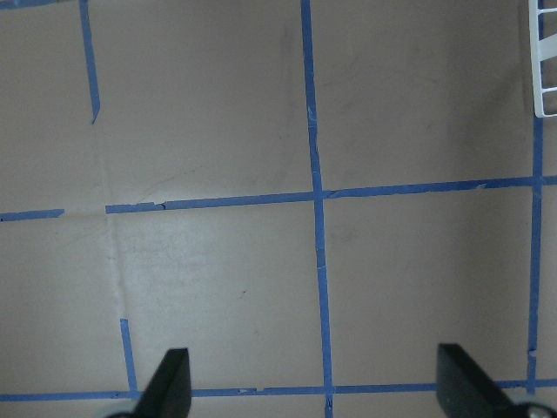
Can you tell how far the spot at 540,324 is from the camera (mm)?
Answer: 462
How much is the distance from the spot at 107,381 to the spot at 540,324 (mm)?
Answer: 529
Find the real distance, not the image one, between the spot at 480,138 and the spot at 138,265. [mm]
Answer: 414
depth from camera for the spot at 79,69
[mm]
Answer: 455
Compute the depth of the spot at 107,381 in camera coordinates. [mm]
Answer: 514
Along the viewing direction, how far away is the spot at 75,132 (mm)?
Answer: 466
